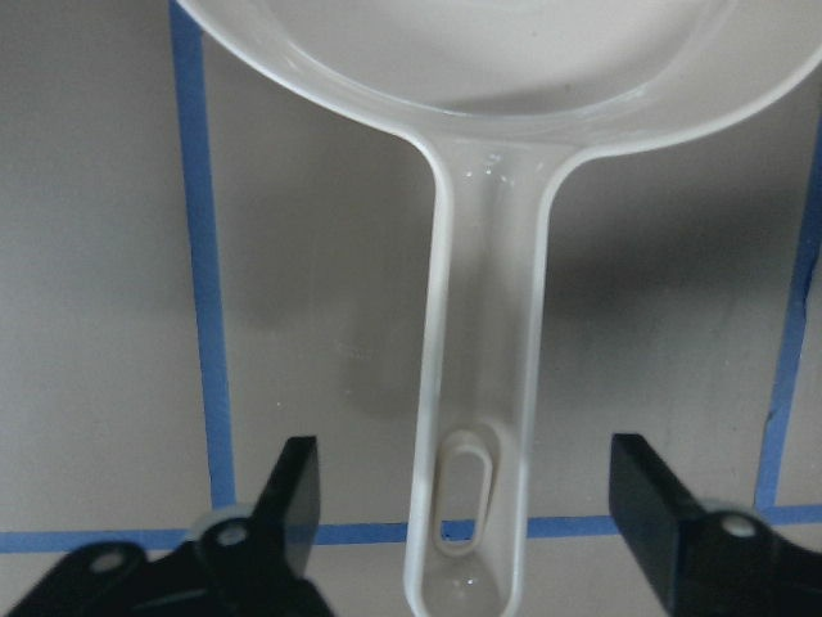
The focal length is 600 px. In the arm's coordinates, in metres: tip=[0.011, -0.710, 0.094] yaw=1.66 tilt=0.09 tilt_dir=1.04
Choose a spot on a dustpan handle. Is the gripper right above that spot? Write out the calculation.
Dustpan handle: at (482, 387)
Going straight down, the gripper lands at: (448, 390)
Gap right in the picture ≈ 0.011 m
Gap up in the picture ≈ -0.001 m
Picture right, in the arm's axes = (cos(yaw), sin(yaw)) = (cos(1.66), sin(1.66)) = (-0.089, 0.996)
Picture up, in the arm's axes = (-sin(yaw), cos(yaw)) = (-0.996, -0.089)
Move = gap right * picture right + gap up * picture up = 0.011 * (-0.089, 0.996) + (-0.001) * (-0.996, -0.089) = (0.000, 0.011) m
New position = tip + move = (0.011, -0.710) + (0.000, 0.011) = (0.011, -0.699) m
Distance to move = sqrt(0.000^2 + 0.011^2) = 0.011 m
Lined up (within 0.02 m)? 0.011 < 0.02, so yes
